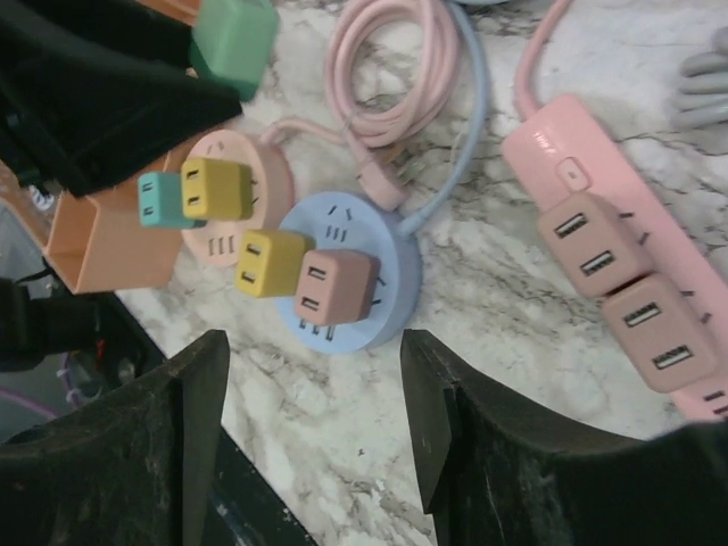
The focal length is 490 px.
Between the point at [408, 308] and the point at [19, 393], the one closer to the camera is the point at [408, 308].
From the lens, the point at [100, 148] is about 20.9 cm away.
As for the point at [471, 231] and the point at [233, 102], the farther away is the point at [471, 231].
